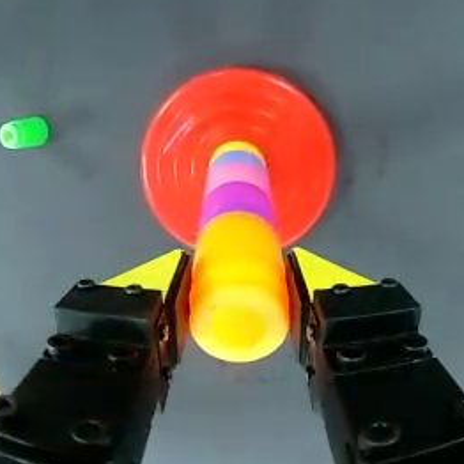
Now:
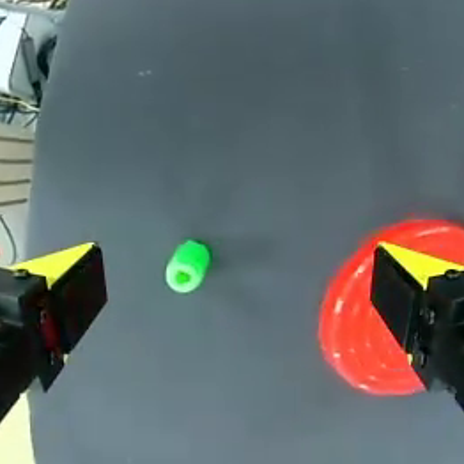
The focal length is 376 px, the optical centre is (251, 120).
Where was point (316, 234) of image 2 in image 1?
[123, 92]
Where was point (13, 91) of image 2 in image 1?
out of view
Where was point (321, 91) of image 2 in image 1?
out of view
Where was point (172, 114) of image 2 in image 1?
[15, 22]
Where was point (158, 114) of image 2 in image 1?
[6, 25]
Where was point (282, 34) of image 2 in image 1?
out of view
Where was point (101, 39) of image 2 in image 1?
out of view
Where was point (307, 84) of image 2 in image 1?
out of view
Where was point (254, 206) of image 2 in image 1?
[73, 77]
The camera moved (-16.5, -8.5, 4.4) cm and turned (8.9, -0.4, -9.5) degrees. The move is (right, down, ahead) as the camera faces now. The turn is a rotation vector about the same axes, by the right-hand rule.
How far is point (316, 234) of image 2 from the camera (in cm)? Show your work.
Same point in image 1: (123, 92)
Lens distortion: too large to triangulate
Depth by eye ≈ 28.8 cm
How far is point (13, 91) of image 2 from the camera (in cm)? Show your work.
Same point in image 1: out of view, so can't triangulate
Depth by eye ≈ 76.4 cm
